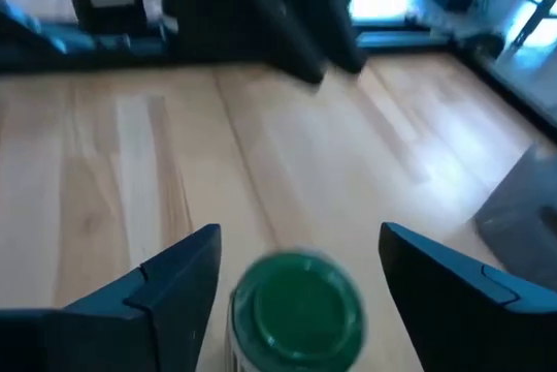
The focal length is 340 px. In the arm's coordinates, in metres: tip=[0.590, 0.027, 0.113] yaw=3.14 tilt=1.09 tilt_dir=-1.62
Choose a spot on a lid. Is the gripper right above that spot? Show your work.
Lid: at (298, 304)
Where the gripper would land: (302, 261)
Error right in the picture ≈ -0.002 m
Error up in the picture ≈ -0.016 m
Picture right, in the arm's axes = (cos(yaw), sin(yaw)) = (cos(3.14), sin(3.14)) = (-1.000, 0.002)
Picture up, in the arm's axes = (-sin(yaw), cos(yaw)) = (-0.002, -1.000)
Move = error right * picture right + error up * picture up = -0.002 * (-1.000, 0.002) + (-0.016) * (-0.002, -1.000) = (0.002, 0.016) m
Goal = tip + move = (0.590, 0.027) + (0.002, 0.016) = (0.592, 0.043) m
Distance to move = sqrt(0.002^2 + 0.016^2) = 0.016 m
Lined up (within 0.02 m)? 0.016 < 0.02, so yes
